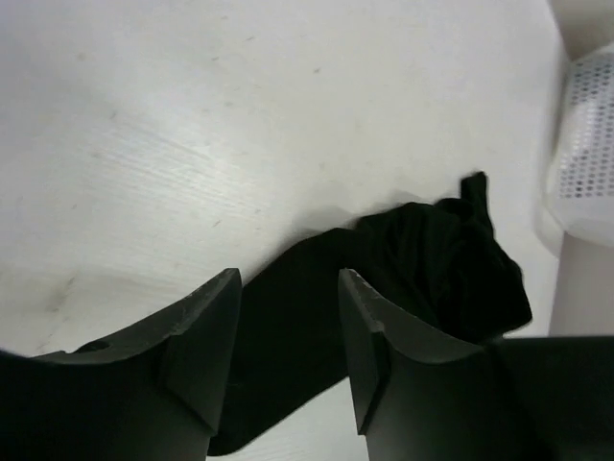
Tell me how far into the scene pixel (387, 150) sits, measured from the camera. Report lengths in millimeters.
around 314 mm
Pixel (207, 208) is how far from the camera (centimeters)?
around 20.7 cm
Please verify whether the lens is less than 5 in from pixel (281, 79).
no
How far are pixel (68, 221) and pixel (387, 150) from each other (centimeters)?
around 24.1 cm
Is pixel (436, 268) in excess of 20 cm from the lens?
yes
